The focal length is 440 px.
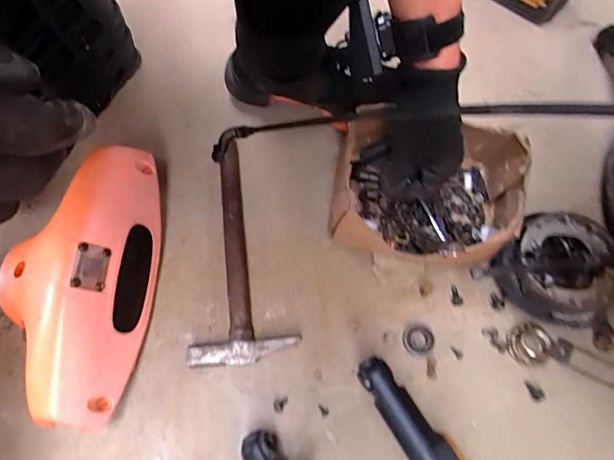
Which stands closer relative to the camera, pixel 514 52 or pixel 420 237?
pixel 420 237

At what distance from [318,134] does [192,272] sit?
0.241m

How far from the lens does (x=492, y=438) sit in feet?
1.553

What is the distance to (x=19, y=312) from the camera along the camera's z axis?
460 mm

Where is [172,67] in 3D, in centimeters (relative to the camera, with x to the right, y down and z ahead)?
(-20.1, -24.3, 63.0)

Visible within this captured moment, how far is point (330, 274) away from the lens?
51.8cm

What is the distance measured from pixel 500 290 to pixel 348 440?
0.235 metres

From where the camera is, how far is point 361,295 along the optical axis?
1.671ft

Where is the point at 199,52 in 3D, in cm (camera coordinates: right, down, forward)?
(-16.3, -27.0, 64.2)

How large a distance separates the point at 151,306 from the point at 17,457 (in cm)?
19.7

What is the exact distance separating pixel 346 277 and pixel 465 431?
0.658 feet

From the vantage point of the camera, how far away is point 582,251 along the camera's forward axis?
489 mm

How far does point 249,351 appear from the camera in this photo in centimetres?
46.5

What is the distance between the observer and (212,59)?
2.093ft

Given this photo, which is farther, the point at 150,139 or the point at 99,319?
the point at 150,139

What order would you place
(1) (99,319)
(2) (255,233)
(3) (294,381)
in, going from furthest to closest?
(2) (255,233) > (3) (294,381) > (1) (99,319)

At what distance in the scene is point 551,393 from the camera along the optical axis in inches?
19.15

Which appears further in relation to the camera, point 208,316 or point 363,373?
point 208,316

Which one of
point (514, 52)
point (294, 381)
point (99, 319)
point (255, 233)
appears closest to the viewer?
point (99, 319)

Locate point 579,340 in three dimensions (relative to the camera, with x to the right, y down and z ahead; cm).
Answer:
(29.8, 12.1, 50.1)

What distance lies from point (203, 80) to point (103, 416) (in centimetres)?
45.2

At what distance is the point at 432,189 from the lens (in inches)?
18.02

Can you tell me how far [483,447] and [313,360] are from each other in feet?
0.635
